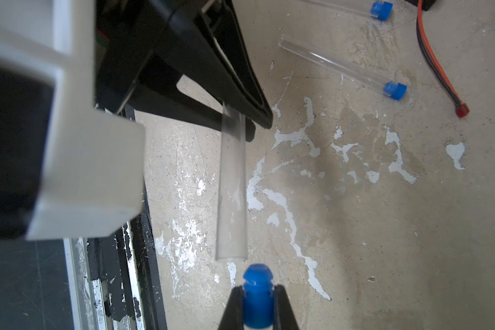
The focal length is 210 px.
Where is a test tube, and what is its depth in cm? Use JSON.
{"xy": [385, 86], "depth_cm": 24.3}
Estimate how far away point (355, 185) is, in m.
0.246
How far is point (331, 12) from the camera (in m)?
0.261
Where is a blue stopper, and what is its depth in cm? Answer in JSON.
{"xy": [259, 301], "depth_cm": 8.5}
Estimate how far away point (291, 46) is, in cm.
26.3
